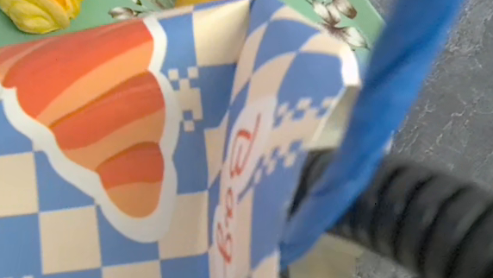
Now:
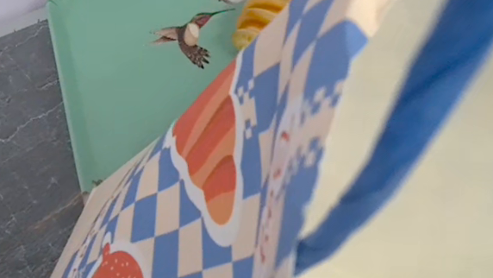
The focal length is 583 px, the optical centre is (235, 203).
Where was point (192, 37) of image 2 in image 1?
out of view
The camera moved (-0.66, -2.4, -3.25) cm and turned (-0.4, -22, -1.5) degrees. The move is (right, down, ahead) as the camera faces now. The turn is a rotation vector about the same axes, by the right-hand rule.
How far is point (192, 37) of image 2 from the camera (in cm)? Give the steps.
Same point in image 1: out of view, so can't triangulate
Depth ≈ 50.5 cm
